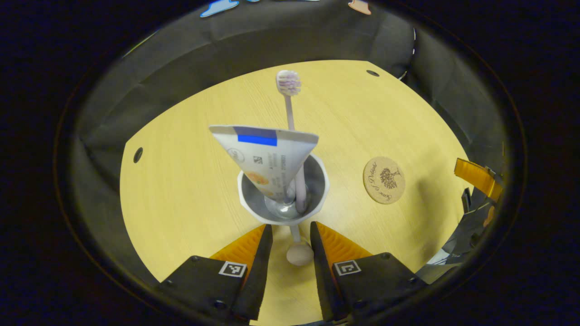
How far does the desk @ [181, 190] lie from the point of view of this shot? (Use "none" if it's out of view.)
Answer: 21.1 cm
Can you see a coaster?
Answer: yes
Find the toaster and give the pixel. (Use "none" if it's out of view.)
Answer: none
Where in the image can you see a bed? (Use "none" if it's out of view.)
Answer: none
